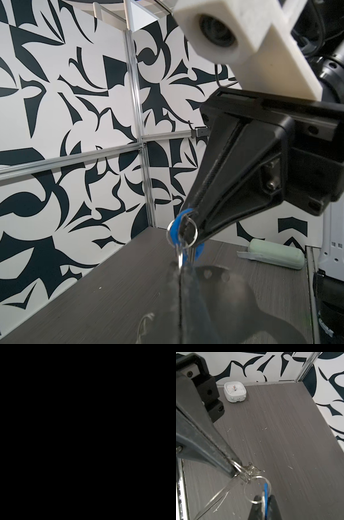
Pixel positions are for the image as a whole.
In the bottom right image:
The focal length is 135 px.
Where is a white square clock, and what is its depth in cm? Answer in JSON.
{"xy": [235, 392], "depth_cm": 60.1}
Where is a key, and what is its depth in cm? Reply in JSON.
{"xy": [263, 503], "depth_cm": 8.4}
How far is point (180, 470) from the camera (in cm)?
42.7
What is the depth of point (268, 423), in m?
0.628
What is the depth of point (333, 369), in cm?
71.6
